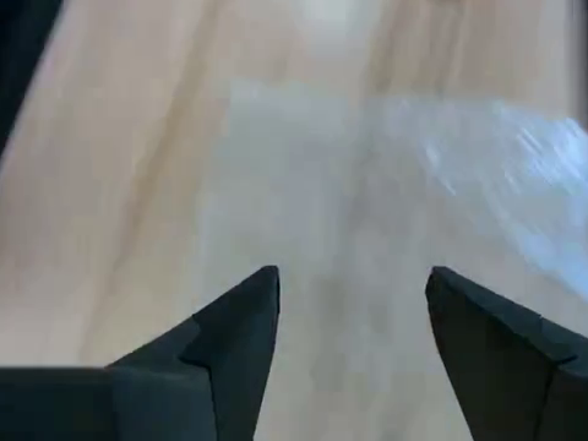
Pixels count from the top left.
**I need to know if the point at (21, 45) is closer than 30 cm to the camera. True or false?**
true

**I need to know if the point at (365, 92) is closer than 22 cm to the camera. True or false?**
true

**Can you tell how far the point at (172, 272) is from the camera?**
Looks like 15.5 cm.

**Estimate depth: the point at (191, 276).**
15.5 cm.

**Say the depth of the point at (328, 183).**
I'd say 15.6 cm.

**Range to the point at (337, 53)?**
Its depth is about 16.1 cm.

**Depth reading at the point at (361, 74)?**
Roughly 15.9 cm.

